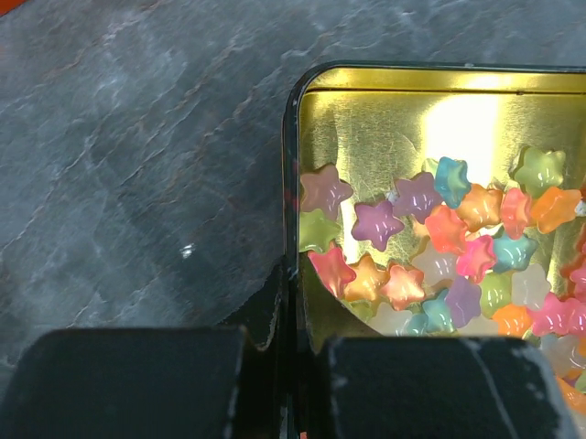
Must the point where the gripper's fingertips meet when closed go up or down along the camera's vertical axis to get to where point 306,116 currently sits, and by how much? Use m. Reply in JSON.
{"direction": "up", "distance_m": 0.064}

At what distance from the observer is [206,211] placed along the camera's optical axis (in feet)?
0.56

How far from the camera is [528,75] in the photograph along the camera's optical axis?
155 mm

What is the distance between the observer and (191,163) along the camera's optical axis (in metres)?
0.17

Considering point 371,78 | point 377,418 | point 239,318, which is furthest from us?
point 371,78

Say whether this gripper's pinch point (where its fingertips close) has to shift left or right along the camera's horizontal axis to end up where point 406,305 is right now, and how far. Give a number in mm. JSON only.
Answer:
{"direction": "right", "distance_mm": 51}

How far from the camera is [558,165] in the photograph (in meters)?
0.17

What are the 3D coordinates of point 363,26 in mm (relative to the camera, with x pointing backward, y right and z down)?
(-178, 33, -97)

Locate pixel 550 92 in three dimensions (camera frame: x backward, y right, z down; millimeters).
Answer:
(-166, 118, -60)

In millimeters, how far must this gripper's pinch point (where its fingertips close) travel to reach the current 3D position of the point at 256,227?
36

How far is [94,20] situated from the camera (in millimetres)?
157

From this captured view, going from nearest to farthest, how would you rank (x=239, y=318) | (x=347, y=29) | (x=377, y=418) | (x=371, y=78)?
(x=377, y=418) → (x=239, y=318) → (x=371, y=78) → (x=347, y=29)

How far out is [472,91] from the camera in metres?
0.16

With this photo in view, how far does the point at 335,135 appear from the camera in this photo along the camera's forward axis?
16.1 cm

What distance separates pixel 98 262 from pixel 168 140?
0.07 metres

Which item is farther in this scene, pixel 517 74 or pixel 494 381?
pixel 517 74

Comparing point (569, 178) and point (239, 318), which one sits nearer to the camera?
point (239, 318)

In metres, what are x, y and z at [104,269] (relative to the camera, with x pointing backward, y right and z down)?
(-0.165, -0.089, 0.022)

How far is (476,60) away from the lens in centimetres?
18.9

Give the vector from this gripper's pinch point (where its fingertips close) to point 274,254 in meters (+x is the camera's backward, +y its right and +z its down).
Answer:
(-0.028, -0.010, -0.002)

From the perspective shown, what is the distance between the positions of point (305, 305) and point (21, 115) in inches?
6.04

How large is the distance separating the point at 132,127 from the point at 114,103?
1.3cm

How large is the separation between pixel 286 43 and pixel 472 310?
0.15 meters

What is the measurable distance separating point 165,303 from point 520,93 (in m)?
0.19

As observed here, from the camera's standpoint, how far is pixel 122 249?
0.17 meters

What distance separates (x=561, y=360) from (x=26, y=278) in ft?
0.83

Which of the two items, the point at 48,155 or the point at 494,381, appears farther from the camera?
the point at 48,155
